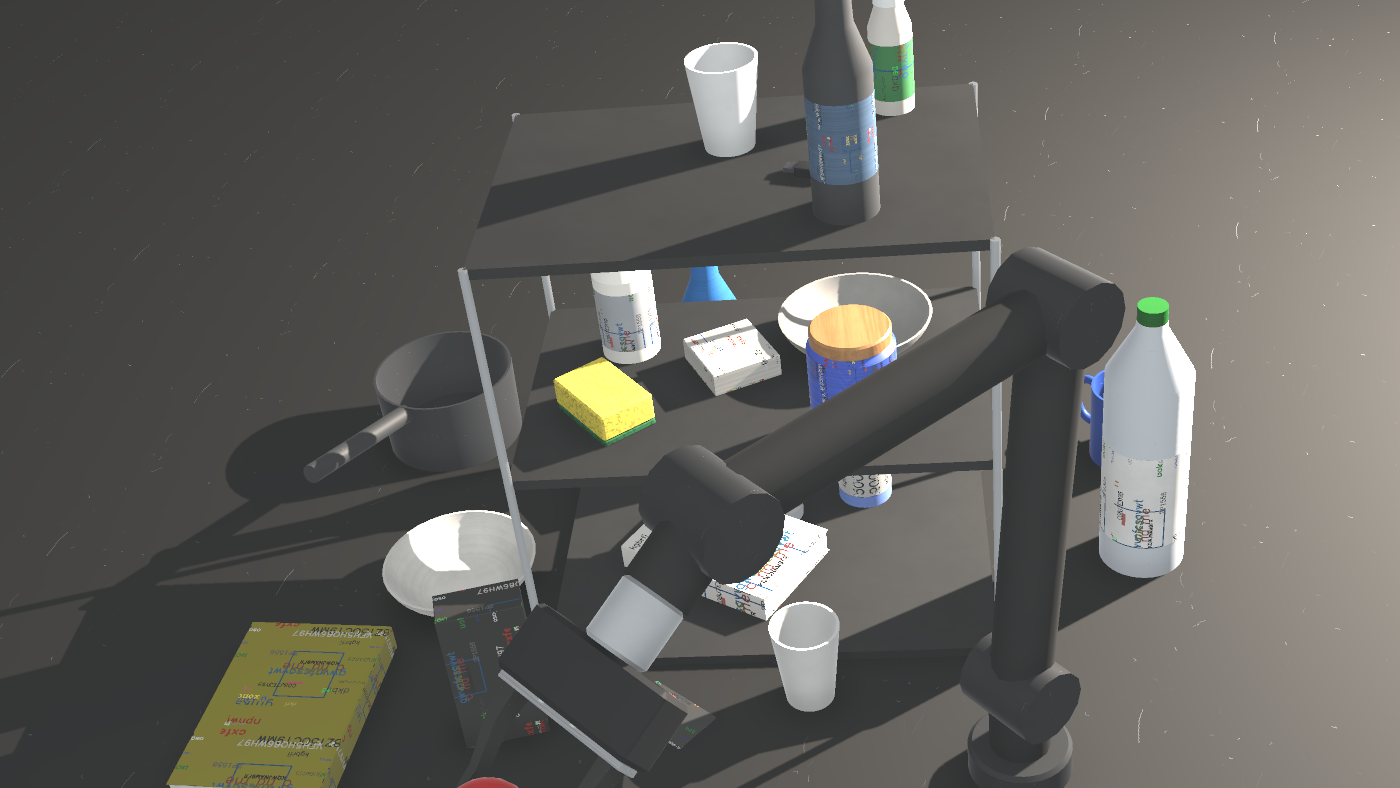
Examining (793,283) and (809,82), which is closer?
(809,82)

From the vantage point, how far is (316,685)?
1.779 metres

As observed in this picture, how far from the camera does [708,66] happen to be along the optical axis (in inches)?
65.07

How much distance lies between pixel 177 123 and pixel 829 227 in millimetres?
1857

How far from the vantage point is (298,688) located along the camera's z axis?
1.778m

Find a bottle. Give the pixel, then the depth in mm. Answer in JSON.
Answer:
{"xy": [627, 315], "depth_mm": 1774}

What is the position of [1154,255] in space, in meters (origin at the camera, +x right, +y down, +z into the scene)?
(0.613, -0.187, 2.339)

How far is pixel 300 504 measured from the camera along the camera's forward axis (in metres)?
2.085

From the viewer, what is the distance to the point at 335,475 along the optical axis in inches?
83.68

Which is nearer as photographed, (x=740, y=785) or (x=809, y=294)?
(x=740, y=785)

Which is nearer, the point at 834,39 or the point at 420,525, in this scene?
the point at 834,39

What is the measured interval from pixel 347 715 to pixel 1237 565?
0.933 metres

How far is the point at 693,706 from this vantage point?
5.698ft

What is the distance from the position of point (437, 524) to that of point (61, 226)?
44.99 inches

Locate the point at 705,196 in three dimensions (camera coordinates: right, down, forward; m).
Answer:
(0.005, -0.181, 1.592)

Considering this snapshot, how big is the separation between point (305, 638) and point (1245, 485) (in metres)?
1.040

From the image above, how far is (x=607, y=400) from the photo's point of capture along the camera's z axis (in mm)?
1696

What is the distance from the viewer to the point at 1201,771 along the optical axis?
160.0cm
